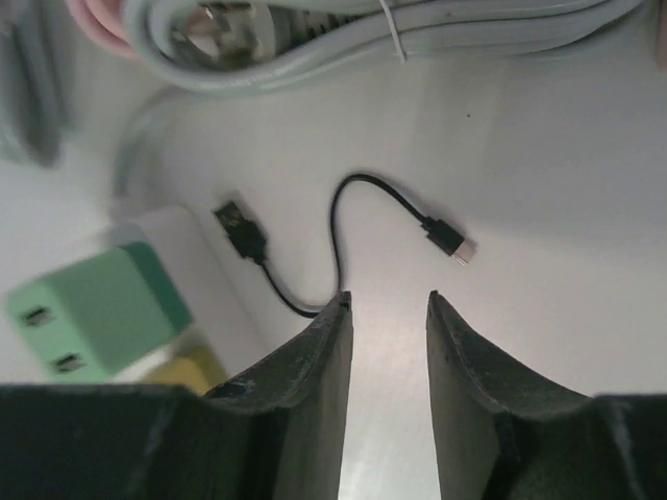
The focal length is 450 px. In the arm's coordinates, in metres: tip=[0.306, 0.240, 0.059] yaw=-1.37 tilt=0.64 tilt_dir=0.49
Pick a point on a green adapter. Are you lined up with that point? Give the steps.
Green adapter: pixel (100, 311)
Where the gripper would land, going straight down: (413, 259)
Error right in the picture ≈ -0.095 m
Error up in the picture ≈ -0.004 m
Picture right, in the arm's axes = (cos(yaw), sin(yaw)) = (cos(-1.37), sin(-1.37)) = (0.199, -0.980)
Picture up, in the arm's axes = (-sin(yaw), cos(yaw)) = (0.980, 0.199)
Move = error right · picture right + error up · picture up = -0.095 · (0.199, -0.980) + (-0.004) · (0.980, 0.199) = (-0.023, 0.092) m
New position = tip + move = (0.306, 0.240) + (-0.023, 0.092) = (0.283, 0.332) m
Length of the move = √((-0.023)² + 0.092²) = 0.095 m
Lined up (within 0.02 m)? 0.095 ≥ 0.02, so no
